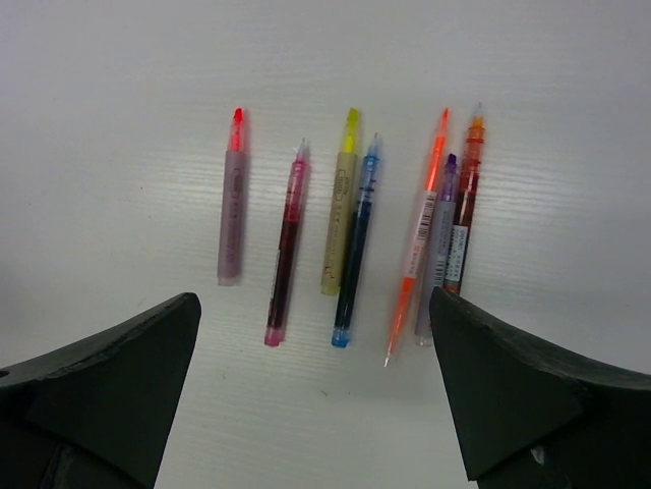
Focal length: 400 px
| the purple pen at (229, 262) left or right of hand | Left. |
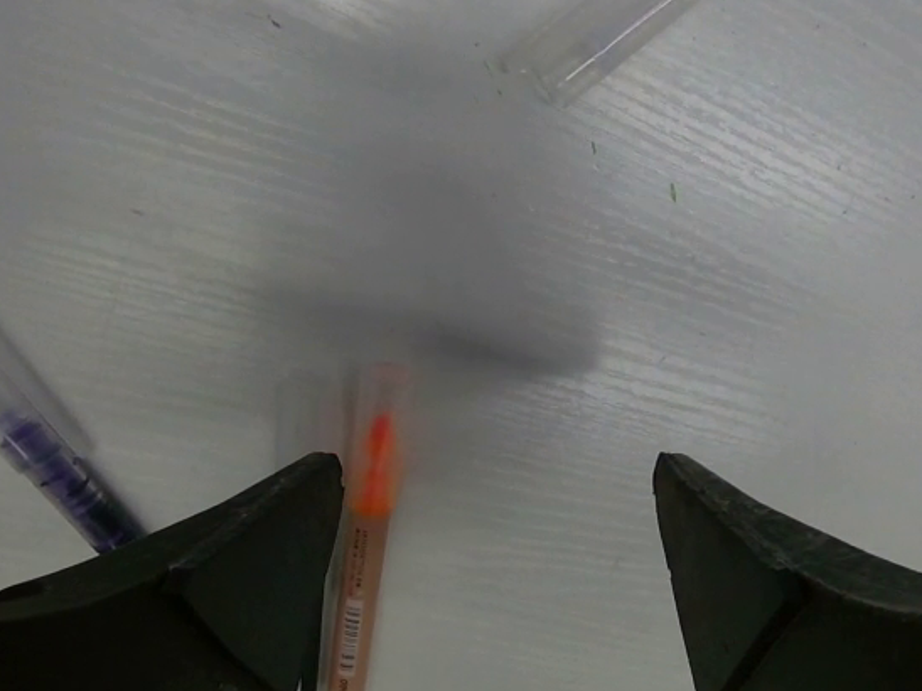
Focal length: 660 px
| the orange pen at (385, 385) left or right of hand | Left. |
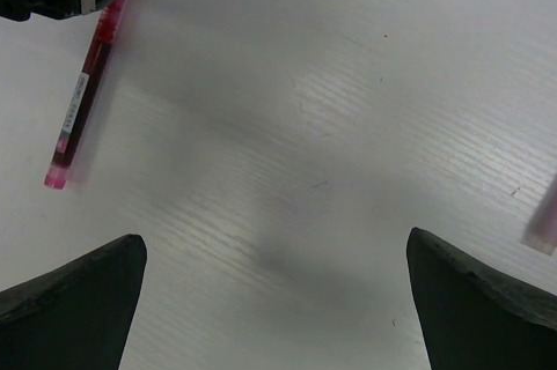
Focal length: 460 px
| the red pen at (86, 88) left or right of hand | Left. |
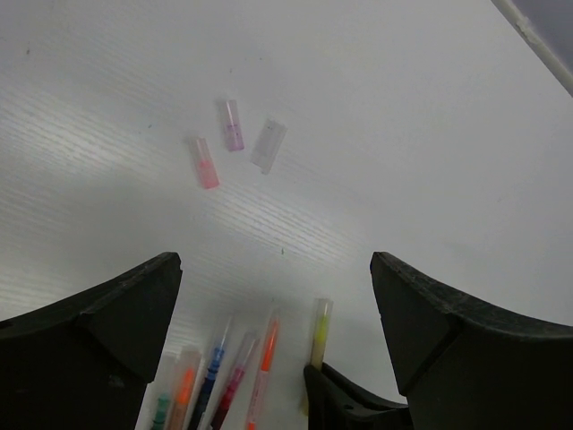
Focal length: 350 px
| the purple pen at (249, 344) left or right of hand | Left. |
